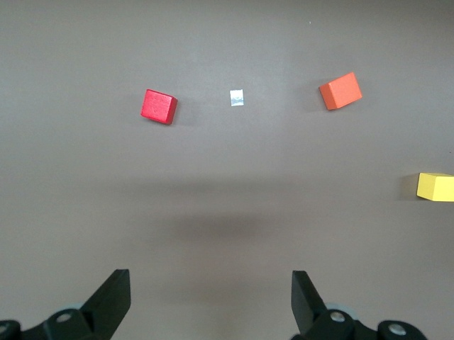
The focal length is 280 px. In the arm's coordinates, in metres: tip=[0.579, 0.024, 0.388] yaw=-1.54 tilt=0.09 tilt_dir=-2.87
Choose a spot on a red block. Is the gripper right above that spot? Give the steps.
Red block: at (159, 105)
Going straight down, the gripper lands at: (219, 168)
Offset right in the picture ≈ -0.102 m
Offset up in the picture ≈ 0.123 m
Picture right, in the arm's axes = (cos(yaw), sin(yaw)) = (cos(-1.54), sin(-1.54)) = (0.031, -1.000)
Picture up, in the arm's axes = (-sin(yaw), cos(yaw)) = (1.000, 0.031)
Move = offset right × picture right + offset up × picture up = -0.102 × (0.031, -1.000) + 0.123 × (1.000, 0.031) = (0.120, 0.106) m
New position = tip + move = (0.579, 0.024) + (0.120, 0.106) = (0.699, 0.130) m
Distance to move = √(0.120² + 0.106²) = 0.160 m
Lined up (within 0.02 m)? 0.160 ≥ 0.02, so no
